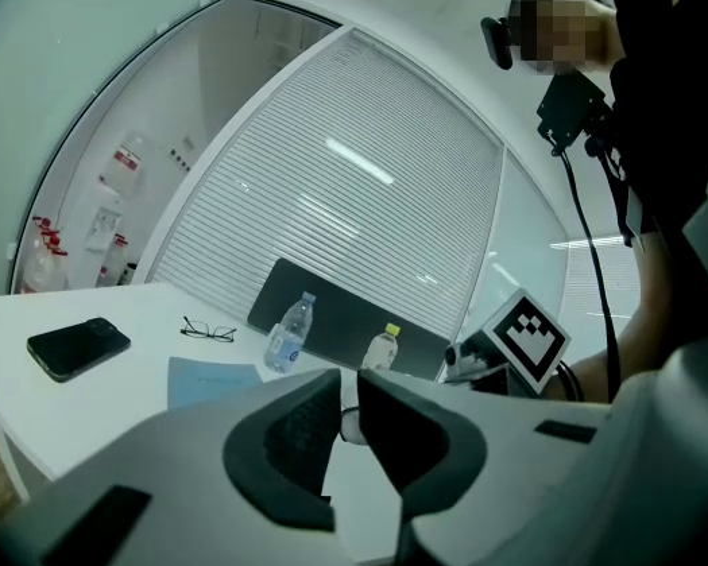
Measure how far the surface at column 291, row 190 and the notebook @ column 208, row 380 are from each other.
61.9 centimetres

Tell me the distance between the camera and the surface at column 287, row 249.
65.8 centimetres

